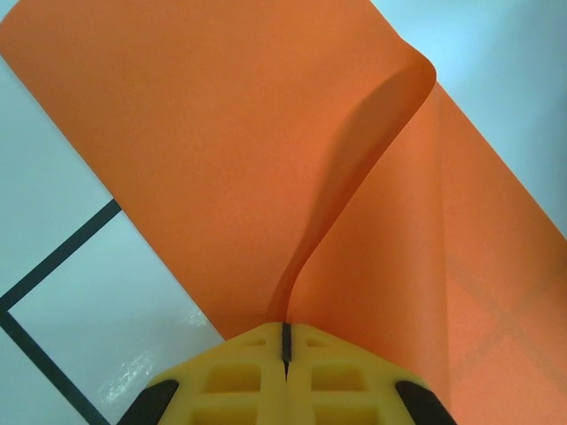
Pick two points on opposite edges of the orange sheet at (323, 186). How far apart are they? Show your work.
Real size: about 9.5 cm
Edge pixels: (189, 292), (444, 92)
Size in the image = sqrt((444 - 189)^2 + (292 - 92)^2) = 324 px
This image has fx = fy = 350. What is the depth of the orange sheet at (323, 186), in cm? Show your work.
Distance = focal length * real size / size in the image = 350 * 9.5 / 324 = 10.3 cm
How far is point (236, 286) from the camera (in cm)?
9.8
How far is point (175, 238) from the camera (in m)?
0.098
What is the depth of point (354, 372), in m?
0.069
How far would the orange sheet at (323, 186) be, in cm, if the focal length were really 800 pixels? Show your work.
Distance = focal length * real size / size in the image = 800 * 9.5 / 324 = 23.5 cm
